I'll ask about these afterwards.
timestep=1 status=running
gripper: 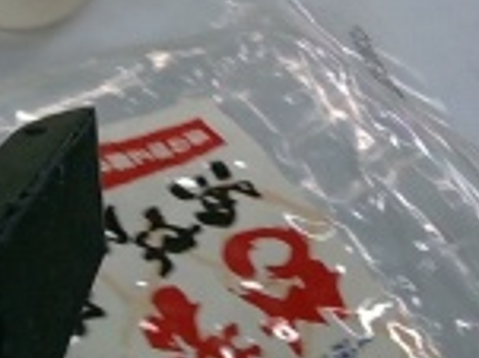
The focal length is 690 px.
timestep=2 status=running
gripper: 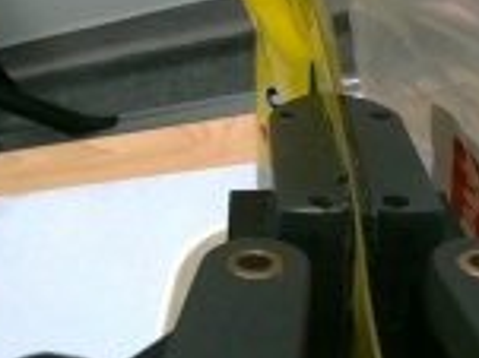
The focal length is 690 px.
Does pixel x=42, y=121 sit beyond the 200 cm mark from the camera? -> no
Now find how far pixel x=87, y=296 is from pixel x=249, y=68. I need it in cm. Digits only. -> 113.0
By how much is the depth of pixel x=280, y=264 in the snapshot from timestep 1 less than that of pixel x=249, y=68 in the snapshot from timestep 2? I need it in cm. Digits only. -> 133.6
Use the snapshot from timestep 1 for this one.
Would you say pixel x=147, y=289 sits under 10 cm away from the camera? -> no
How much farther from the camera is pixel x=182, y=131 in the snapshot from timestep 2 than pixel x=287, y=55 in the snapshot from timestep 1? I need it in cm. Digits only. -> 27.2
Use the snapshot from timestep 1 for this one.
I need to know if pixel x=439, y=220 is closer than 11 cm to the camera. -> no
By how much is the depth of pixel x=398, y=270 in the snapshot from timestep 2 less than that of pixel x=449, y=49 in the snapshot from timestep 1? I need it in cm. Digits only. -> 16.2
